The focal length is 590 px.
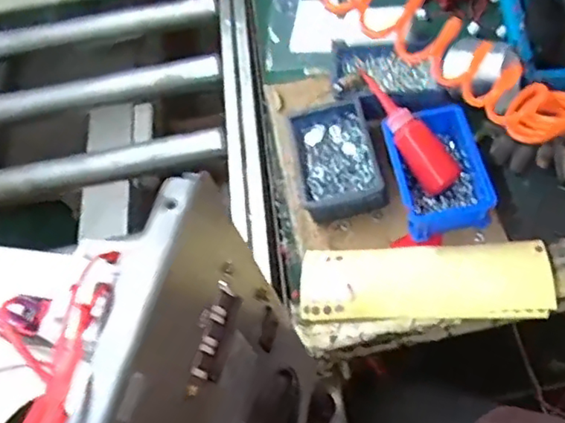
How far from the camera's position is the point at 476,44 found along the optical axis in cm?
71.0

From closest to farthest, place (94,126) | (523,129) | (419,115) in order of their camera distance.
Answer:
(523,129), (419,115), (94,126)

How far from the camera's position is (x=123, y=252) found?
12.72 inches

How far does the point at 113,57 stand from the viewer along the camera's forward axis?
50.60 inches

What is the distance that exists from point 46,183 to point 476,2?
0.668 meters

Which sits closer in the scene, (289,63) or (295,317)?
(295,317)

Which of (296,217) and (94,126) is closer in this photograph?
(296,217)

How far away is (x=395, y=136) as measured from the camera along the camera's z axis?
665mm

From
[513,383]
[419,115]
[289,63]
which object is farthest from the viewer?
[513,383]

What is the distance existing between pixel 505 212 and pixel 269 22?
0.466 meters

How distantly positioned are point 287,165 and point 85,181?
1.061 feet

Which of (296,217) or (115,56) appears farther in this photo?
(115,56)

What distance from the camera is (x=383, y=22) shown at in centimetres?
83.1

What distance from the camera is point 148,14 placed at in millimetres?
1061

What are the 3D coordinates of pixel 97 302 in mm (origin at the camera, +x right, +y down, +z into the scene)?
(-89, 44, 309)

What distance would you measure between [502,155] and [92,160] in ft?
1.813

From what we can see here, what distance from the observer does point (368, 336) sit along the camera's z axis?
61.9 cm

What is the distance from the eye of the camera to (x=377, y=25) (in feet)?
2.761

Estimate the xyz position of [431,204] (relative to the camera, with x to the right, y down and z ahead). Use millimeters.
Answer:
(174, -9, 672)

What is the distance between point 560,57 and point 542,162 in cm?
13.4

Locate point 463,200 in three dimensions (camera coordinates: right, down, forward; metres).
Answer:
(0.210, -0.013, 0.662)

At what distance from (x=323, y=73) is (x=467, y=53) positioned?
0.202 meters

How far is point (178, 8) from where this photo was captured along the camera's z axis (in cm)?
104.4
